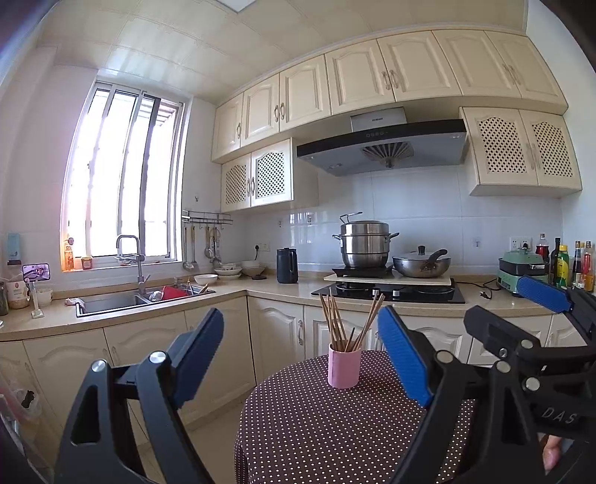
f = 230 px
1. Estimate depth: the point at (342,145).
1.021 metres
2. Which is nearer in depth, the steel steamer pot at (363,242) or the brown dotted cloth at (317,432)?
the brown dotted cloth
3. Roughly how much farther back than the pink cup at (345,367) is the black kettle at (287,266)?
0.987 metres
4. How far off is the point at (325,227) from whoever took this picture?
1.670 metres
5. Depth check: which is nearer the camera, the L-shaped kitchen counter at (238,289) or the point at (208,97)?
the L-shaped kitchen counter at (238,289)
6. From the camera, how far is the lidded wok at (421,263)?
0.919 metres
7. Say the depth of the sink at (112,302).
0.993 metres
